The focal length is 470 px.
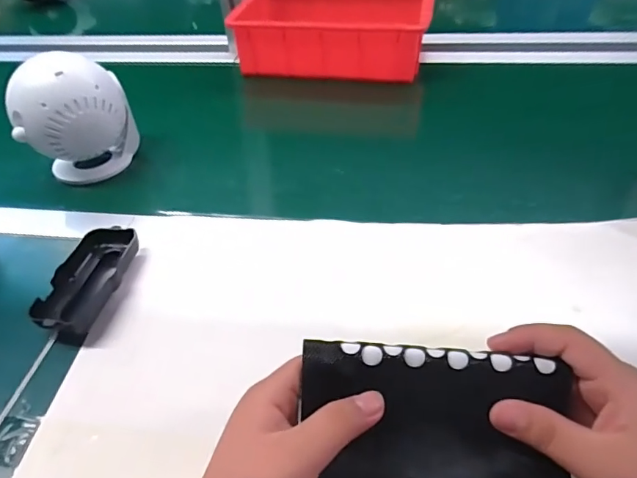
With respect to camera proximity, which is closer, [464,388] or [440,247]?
[464,388]

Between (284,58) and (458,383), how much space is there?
0.58 meters

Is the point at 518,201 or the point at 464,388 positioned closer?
the point at 464,388

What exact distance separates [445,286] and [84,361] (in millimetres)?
305

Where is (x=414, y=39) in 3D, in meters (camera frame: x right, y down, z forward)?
(0.131, -0.272, 0.639)

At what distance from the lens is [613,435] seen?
0.701 feet

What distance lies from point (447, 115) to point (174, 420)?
66.3 cm

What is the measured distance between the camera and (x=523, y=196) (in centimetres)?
49.8

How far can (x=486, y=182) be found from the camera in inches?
21.83

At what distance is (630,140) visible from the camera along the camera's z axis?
660 millimetres

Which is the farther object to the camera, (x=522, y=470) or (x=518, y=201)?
(x=518, y=201)

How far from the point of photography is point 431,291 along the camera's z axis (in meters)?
0.42

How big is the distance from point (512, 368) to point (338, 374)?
8.8cm

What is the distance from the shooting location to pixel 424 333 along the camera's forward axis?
1.275 feet

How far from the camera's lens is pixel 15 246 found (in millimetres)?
465

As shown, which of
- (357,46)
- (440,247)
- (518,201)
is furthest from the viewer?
(357,46)

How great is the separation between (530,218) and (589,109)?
0.35 metres

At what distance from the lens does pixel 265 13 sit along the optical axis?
0.80 metres

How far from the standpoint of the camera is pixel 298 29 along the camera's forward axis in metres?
0.66

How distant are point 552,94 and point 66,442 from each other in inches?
29.97

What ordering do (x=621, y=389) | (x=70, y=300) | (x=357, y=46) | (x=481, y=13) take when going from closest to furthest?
(x=621, y=389), (x=70, y=300), (x=357, y=46), (x=481, y=13)

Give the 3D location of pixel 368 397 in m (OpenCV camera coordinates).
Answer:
(0.025, 0.079, 0.234)

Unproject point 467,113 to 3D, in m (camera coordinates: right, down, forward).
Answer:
(0.250, -0.213, 0.791)
